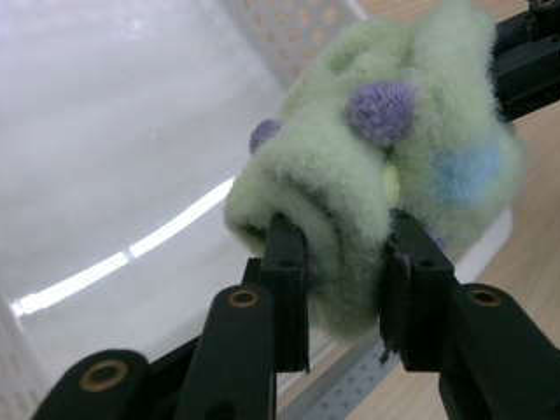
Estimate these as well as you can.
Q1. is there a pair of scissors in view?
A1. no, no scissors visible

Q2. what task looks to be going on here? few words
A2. moving a soft item into or out of a bin

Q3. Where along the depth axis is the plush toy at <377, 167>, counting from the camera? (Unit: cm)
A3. 9.1 cm.

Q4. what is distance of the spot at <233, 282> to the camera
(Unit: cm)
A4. 20.7 cm.

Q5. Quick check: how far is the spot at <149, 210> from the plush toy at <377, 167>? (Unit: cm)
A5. 14.8 cm.

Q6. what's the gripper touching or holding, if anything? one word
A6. plush

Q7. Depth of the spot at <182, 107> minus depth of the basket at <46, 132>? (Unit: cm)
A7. 3.3 cm.

